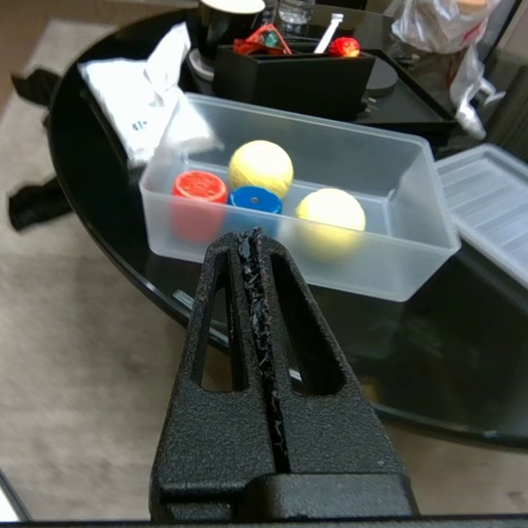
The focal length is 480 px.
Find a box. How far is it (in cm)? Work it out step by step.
Location: (374, 271)
Endpoints: (146, 169), (453, 228)
Apparent size = sqrt((453 - 146)**2 + (228 - 169)**2) = 313 px
Real size ~ 25.3 cm
Depth = focal length * real size / apparent size = 480 * 25.3 / 313 = 38.8 cm
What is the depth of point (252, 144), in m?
0.467
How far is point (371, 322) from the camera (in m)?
0.406
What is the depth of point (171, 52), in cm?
50.2
